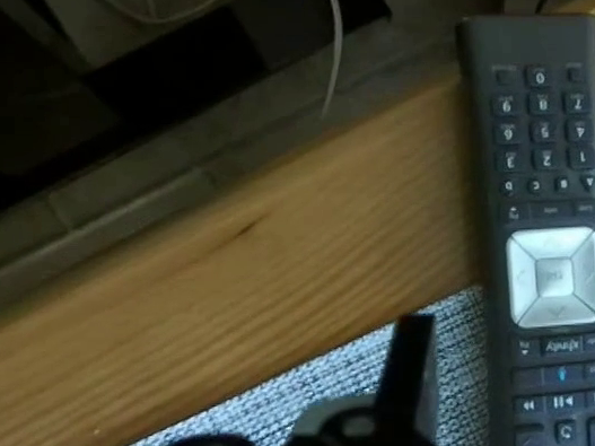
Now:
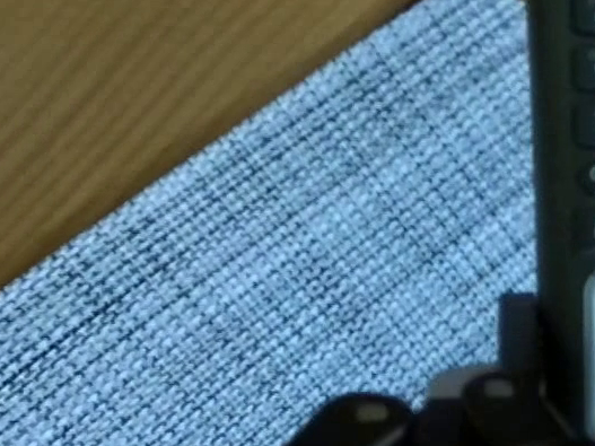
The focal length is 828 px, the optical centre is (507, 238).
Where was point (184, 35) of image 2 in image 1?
[434, 245]
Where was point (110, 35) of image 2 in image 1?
[390, 237]
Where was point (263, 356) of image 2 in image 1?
out of view
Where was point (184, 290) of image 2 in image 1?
hidden
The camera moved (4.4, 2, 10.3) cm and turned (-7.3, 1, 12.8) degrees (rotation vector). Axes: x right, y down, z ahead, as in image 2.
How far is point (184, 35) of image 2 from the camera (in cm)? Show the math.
Same point in image 1: (434, 245)
Lens distortion: small
With the camera's turn undone = (434, 245) rotated by (7.3, -1, -12.8) degrees = (411, 158)
Parallax in x = 411 − 184 = 227 px
Pixels from centre = 411 − 507 = -96 px
Depth = (focal length × move right − pixels from centre × move ahead) / parallax = (828 × 4.4 − (-96) × 10.3) / 227 = (3643.2 − (-988.8)) / 227 = 4632 / 227 = 20.4 cm
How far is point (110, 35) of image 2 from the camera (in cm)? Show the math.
Same point in image 1: (390, 237)
Lens distortion: small
With the camera's turn undone = (390, 237) rotated by (7.3, -1, -12.8) degrees = (365, 160)
Parallax in x = 365 − 110 = 255 px
Pixels from centre = 365 − 507 = -142 px
Depth = (focal length × move right − pixels from centre × move ahead) / parallax = (828 × 4.4 − (-142) × 10.3) / 255 = (3643.2 − (-1462.6)) / 255 = 5105.8 / 255 = 20.0 cm
